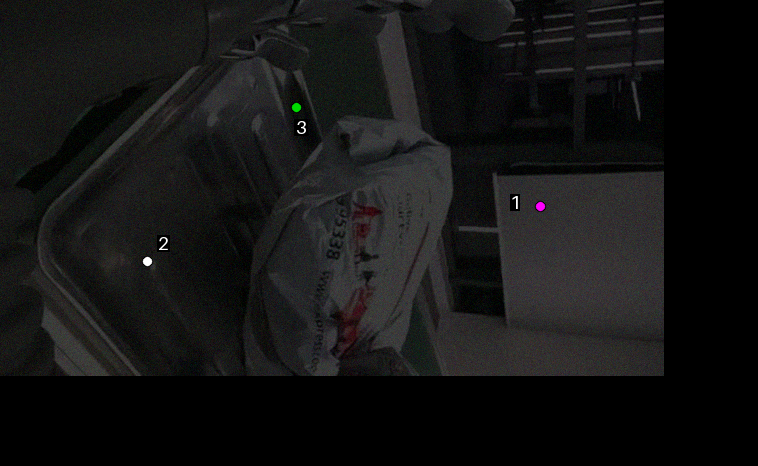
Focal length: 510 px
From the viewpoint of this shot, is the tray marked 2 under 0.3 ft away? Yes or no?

No

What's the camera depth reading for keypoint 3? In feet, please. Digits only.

1.2

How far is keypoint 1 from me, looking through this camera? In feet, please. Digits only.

8.0

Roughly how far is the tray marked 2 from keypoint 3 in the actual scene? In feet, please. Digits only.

0.6

